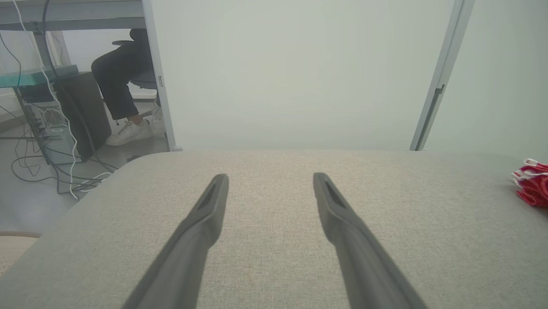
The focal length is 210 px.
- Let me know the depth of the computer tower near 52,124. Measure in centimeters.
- I'd say 101.8 centimeters.
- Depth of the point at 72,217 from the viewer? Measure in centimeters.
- Maybe 31.6 centimeters.
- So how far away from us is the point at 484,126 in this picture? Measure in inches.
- The depth is 34.3 inches.
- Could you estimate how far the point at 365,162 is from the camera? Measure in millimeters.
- Looks like 478 millimeters.
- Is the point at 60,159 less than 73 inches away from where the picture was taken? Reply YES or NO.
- YES.
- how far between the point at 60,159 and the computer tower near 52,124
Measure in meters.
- Just about 0.217 meters.
